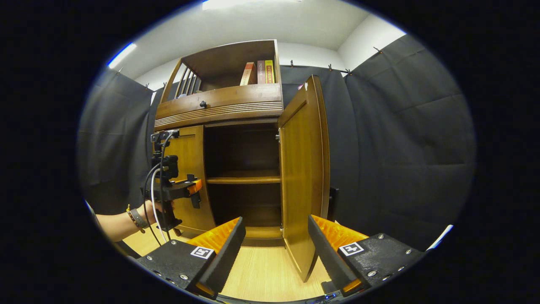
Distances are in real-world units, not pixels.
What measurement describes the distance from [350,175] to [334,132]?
45.9cm

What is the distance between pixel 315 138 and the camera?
0.580 feet

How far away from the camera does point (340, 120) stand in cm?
104.2

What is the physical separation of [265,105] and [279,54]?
121.7cm

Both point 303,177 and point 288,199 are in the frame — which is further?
point 288,199

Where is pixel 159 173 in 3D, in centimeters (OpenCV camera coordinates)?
(-29.5, 5.5, 26.4)

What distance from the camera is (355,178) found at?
3.487 ft

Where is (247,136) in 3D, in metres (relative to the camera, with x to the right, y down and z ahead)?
(-0.159, -0.142, 0.893)

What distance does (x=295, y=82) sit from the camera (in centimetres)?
103.4

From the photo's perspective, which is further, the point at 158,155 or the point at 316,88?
the point at 158,155

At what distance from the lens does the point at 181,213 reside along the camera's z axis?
0.473m

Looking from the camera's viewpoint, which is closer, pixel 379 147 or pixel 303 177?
pixel 303 177

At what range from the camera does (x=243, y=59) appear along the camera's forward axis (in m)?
0.703

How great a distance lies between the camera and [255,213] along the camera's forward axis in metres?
0.797

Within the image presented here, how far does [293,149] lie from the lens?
303 millimetres

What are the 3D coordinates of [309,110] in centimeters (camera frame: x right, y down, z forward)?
(5.7, -7.6, 18.6)

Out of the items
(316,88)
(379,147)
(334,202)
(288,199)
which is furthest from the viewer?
(379,147)

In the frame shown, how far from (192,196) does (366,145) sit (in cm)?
133.0

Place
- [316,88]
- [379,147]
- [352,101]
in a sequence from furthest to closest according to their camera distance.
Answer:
[352,101] → [379,147] → [316,88]

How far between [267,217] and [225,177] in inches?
16.60

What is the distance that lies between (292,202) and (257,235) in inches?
15.38

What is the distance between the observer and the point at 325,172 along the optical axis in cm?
15.8

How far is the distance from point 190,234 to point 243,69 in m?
1.331
